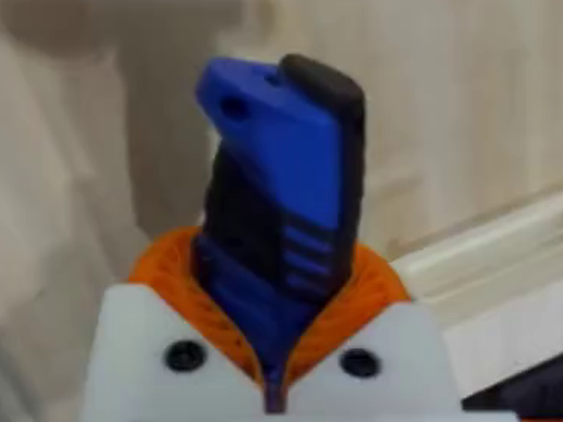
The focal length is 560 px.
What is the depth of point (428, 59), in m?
0.373
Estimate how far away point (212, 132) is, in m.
0.340
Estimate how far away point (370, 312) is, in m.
0.163
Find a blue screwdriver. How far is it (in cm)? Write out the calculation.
Position in the image: (275, 206)
Edges: (203, 231), (356, 234)
Span in pixels = √((356 - 203)² + (234 - 231)²) = 153 px
Real span ≈ 4.6 cm
Distance = focal length · real span / span in pixels = 560 · 4.6 / 153 = 16.8 cm
